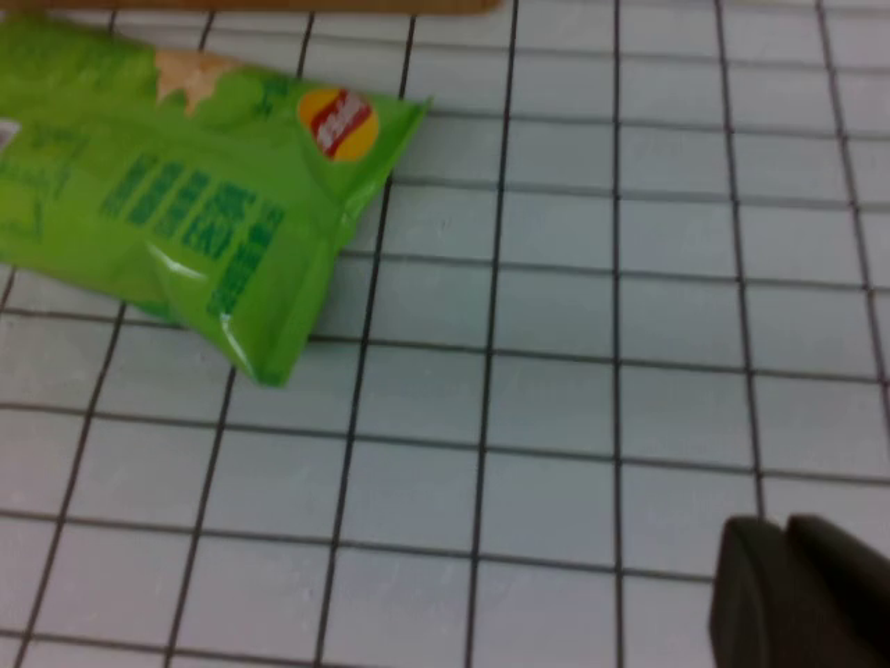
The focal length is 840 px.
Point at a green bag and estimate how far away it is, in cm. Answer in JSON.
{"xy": [196, 187], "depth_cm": 28.8}
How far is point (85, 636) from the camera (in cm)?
27.6
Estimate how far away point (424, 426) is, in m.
0.31
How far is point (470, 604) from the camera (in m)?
0.28
